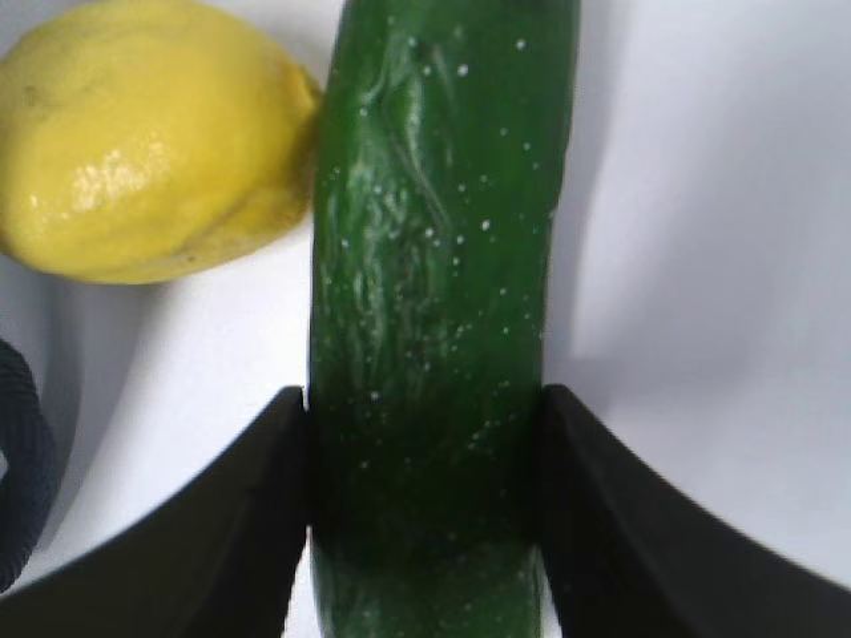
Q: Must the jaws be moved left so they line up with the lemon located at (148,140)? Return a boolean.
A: true
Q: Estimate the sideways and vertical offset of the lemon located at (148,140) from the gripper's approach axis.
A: 4.6 cm left and 5.1 cm up
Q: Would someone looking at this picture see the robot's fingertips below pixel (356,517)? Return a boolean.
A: false
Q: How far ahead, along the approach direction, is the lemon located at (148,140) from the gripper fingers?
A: ~1.4 cm
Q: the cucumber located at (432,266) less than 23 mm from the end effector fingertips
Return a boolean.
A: false
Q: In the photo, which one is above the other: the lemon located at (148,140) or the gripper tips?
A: the lemon located at (148,140)
